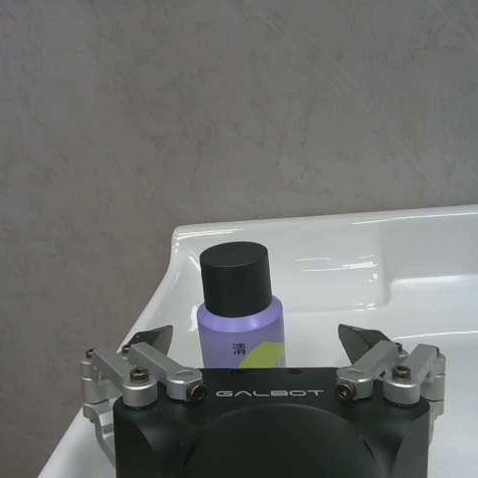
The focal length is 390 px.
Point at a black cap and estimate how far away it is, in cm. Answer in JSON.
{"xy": [236, 274], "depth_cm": 17.5}
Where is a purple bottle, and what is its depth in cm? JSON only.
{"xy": [240, 314], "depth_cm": 17.9}
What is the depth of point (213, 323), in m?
0.184
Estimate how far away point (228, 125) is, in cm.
39.1
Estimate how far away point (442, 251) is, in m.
0.383
